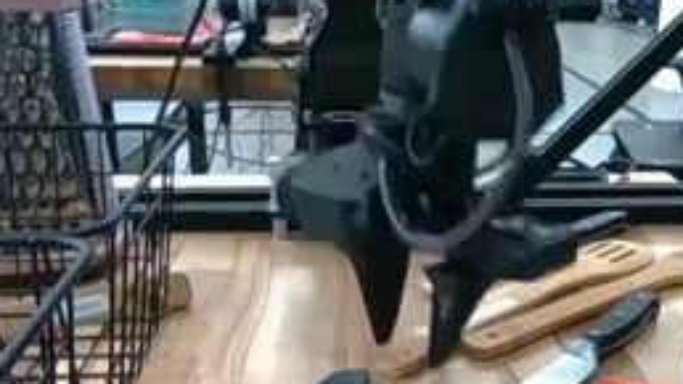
Input: Seen from the camera, which is farther off, the point at (382, 300) or the point at (56, 268)?
Options: the point at (56, 268) | the point at (382, 300)
Output: the point at (56, 268)
Input: hey which is further back, the point at (411, 51) or the point at (41, 186)
Options: the point at (41, 186) | the point at (411, 51)
Output: the point at (41, 186)
Input: Is the point at (469, 17) more distant from the camera than 20 cm?
Options: No | Yes
Output: Yes
Input: So how far away from us is the point at (70, 78) in this picture?
Options: 68.6 cm | 120.6 cm
Output: 68.6 cm
